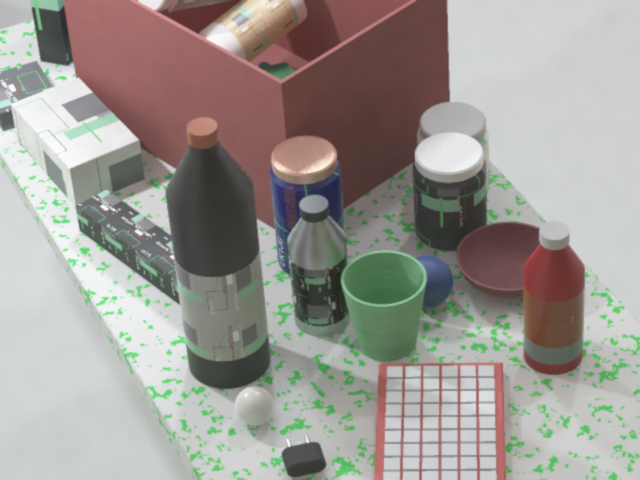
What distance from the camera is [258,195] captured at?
2458 millimetres

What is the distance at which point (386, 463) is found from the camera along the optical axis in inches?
84.57

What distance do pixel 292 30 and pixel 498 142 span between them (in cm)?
103.1

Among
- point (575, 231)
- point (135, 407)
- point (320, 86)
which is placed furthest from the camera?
point (575, 231)

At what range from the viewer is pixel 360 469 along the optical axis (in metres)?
2.17

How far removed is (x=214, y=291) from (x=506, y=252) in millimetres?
384

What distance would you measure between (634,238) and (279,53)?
3.095 ft

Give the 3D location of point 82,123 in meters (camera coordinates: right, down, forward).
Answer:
(-0.280, -0.137, 2.548)

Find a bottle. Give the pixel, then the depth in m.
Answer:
(218,263), 2.159 m

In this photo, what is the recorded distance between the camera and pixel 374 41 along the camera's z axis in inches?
94.27

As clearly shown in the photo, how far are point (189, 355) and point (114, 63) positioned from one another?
444mm

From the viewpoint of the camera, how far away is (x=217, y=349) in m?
2.23

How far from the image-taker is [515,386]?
88.44 inches

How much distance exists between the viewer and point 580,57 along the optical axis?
12.644ft

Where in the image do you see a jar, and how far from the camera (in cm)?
(449, 189), 235.6 cm

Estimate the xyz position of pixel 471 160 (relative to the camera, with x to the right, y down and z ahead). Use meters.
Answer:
(0.165, -0.087, 2.361)

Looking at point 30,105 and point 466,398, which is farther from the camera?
point 30,105

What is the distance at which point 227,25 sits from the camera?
2.57 metres
